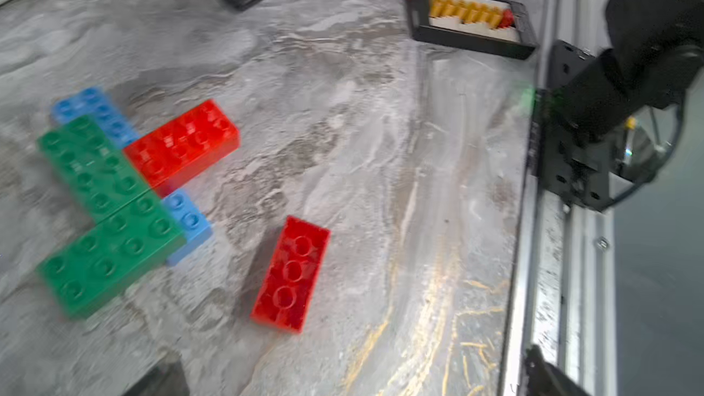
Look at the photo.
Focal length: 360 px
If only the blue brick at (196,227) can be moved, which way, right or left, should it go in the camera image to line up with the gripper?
Right.

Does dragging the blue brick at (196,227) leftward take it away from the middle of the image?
Yes.

